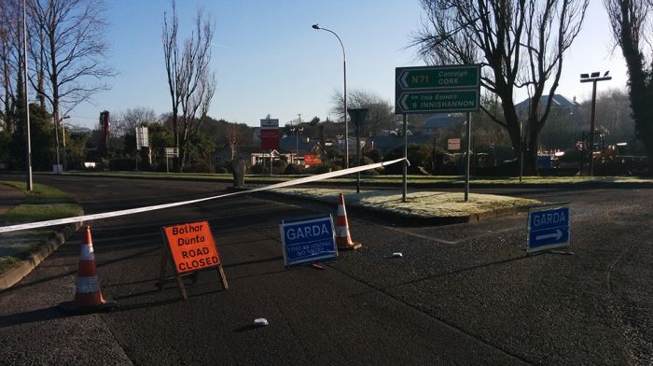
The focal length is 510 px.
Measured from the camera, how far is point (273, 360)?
13.6 ft

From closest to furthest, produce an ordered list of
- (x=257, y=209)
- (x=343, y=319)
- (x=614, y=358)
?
(x=614, y=358) → (x=343, y=319) → (x=257, y=209)

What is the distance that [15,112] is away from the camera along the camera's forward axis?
174 ft

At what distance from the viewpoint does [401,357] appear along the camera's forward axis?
416cm

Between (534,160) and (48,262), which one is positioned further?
(534,160)

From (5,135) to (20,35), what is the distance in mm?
25949

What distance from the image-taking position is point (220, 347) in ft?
14.6

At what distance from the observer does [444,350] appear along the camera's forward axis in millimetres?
4270

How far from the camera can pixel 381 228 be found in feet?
35.6

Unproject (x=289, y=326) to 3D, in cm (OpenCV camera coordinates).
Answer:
(-35, 138, 493)

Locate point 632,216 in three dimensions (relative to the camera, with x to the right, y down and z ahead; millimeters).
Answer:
(7014, 760, 11781)

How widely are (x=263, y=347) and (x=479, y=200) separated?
10.3 metres

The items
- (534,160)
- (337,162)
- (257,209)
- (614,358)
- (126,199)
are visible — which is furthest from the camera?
(337,162)

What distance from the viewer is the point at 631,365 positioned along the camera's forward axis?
3.95 metres

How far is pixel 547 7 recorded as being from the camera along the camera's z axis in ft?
91.8

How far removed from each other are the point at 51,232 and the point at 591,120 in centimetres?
3097

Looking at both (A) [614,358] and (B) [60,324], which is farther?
(B) [60,324]

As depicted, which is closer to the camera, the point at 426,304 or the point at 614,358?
the point at 614,358

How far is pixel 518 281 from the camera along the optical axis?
21.0ft

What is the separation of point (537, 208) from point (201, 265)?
5058 millimetres

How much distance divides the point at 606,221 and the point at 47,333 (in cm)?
1060

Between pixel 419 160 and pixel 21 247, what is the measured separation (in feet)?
97.8

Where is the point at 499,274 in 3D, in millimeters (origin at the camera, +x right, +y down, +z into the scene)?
(2266, 1203, 6719)
